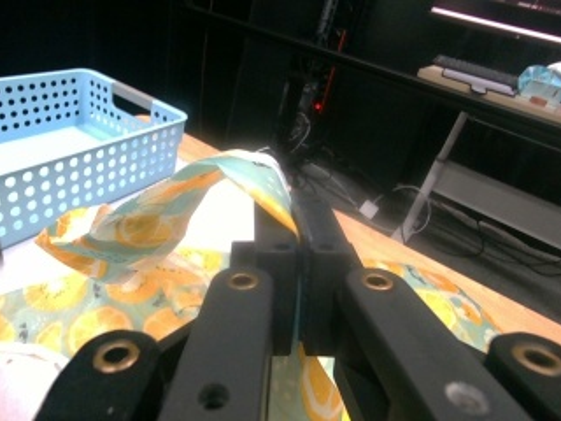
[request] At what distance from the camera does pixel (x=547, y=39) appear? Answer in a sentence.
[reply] The distance from the camera to pixel (x=547, y=39) comes out to 1.24 m.
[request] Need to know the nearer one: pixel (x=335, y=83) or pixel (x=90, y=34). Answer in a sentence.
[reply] The nearer to the camera, of pixel (x=335, y=83) and pixel (x=90, y=34), is pixel (x=90, y=34).
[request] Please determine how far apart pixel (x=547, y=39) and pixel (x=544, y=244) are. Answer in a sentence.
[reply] distance from pixel (x=547, y=39) to pixel (x=544, y=244) is roughly 0.91 m
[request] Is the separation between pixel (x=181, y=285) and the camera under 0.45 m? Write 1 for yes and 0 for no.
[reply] 1
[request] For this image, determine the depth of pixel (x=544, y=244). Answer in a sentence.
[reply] Pixel (x=544, y=244) has a depth from the camera of 1.75 m.
